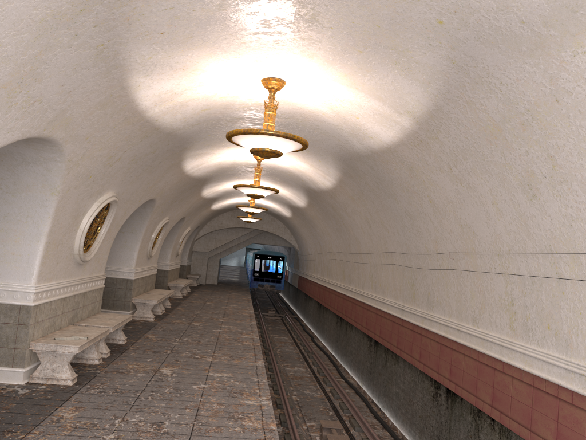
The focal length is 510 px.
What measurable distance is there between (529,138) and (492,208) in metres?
1.34

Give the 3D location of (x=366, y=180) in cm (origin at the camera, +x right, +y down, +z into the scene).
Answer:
(129, -70, 889)

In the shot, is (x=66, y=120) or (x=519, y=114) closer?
(x=519, y=114)

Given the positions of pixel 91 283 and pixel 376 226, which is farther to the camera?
pixel 376 226

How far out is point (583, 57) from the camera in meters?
3.25

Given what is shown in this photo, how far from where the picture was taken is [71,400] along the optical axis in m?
5.88

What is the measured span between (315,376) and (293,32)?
406 inches

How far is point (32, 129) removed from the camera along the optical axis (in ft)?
15.3

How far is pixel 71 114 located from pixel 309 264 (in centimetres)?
1775

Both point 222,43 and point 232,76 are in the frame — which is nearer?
point 222,43

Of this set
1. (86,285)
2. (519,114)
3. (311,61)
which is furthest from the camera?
(86,285)

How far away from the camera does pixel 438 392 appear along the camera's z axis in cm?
761

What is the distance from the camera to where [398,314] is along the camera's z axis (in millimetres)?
9530

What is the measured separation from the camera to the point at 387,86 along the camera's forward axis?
5.35m

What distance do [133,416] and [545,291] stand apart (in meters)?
4.48

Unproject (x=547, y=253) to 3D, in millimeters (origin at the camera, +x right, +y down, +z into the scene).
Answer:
(2405, 316, 4788)

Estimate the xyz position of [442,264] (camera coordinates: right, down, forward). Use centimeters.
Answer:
(218, 65, 738)

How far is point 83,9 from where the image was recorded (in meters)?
3.67

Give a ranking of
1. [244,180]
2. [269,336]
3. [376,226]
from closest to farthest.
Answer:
[376,226], [244,180], [269,336]

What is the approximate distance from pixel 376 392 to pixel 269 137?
7121 mm

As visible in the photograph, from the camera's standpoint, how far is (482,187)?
5.49 m

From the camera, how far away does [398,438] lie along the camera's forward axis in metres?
8.51

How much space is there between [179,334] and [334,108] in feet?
21.2
